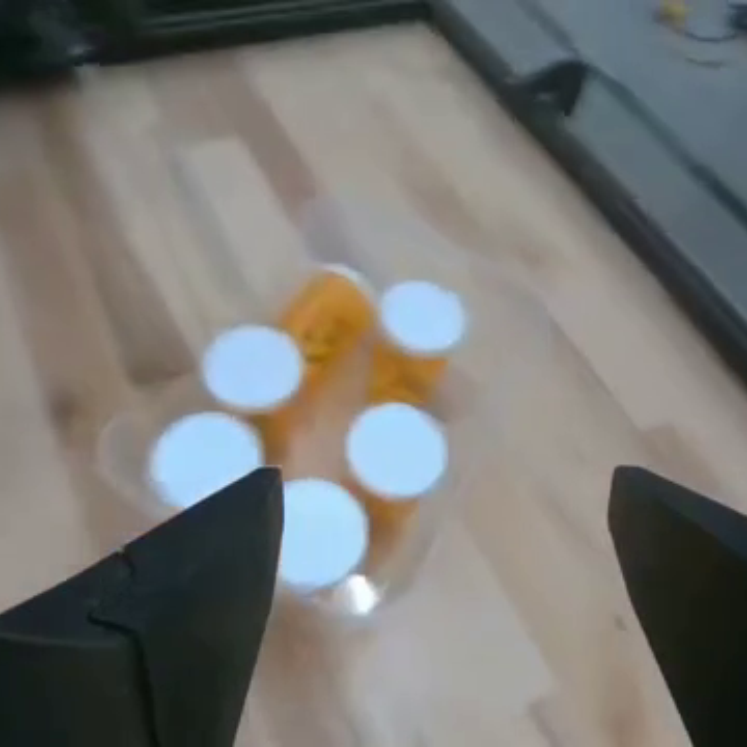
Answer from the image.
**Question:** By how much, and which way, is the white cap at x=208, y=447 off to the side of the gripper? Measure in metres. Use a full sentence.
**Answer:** The TCP must translate sideways to align with the white cap at x=208, y=447, by 0.085 m left.

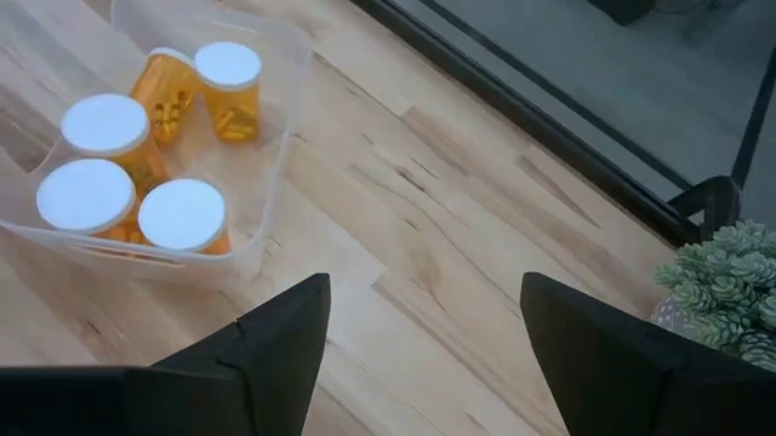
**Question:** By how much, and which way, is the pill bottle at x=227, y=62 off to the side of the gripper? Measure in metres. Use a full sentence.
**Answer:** The TCP must translate sideways to align with the pill bottle at x=227, y=62, by 0.128 m left.

